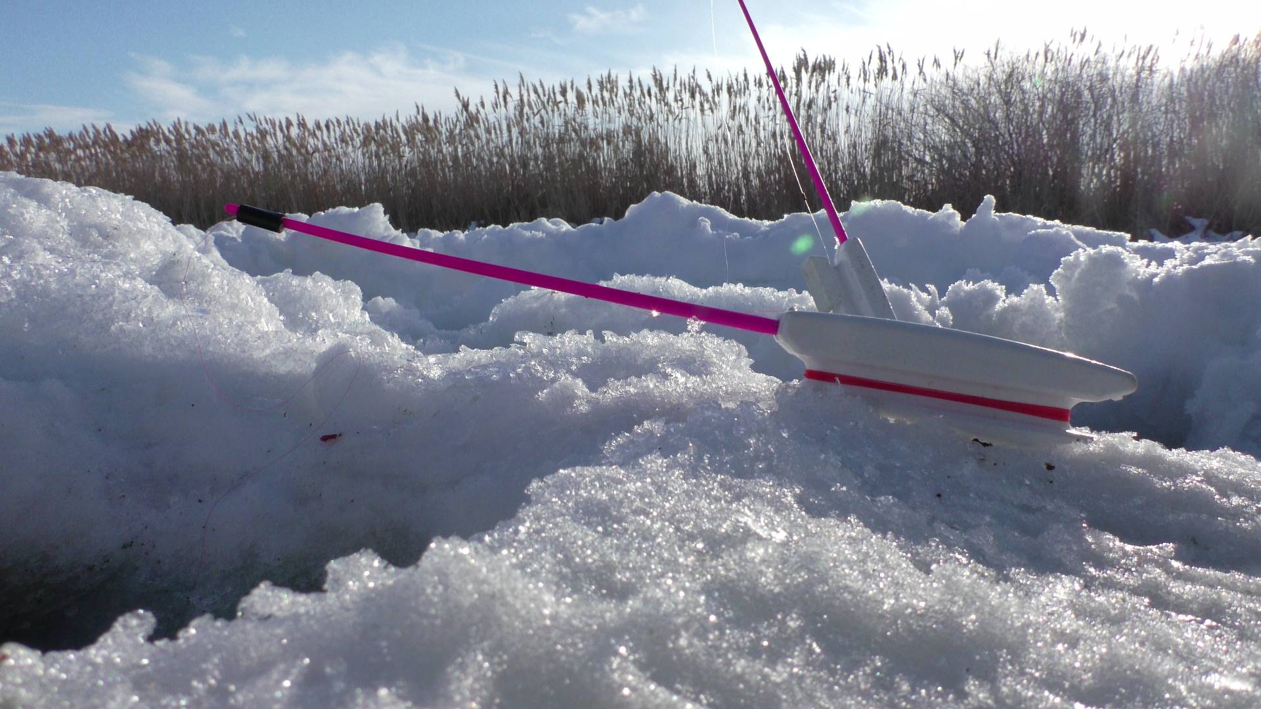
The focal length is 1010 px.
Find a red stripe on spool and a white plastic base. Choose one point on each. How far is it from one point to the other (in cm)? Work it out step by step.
Red stripe on spool: at (942, 395), depth: about 25.4 cm
White plastic base: at (952, 375), depth: about 24.9 cm
Gap in the image plane: about 0.5 cm
Depth gap = 25.4 - 24.9 = 0.5 cm
Distance = sqrt(gap in the image plane^2 + depth gap^2) = sqrt(0.5^2 + 0.5^2) = 0.7 cm
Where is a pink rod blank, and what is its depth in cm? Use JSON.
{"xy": [541, 280], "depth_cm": 25.2}
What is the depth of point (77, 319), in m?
0.29
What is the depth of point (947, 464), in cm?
24.6
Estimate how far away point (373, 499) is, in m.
0.25
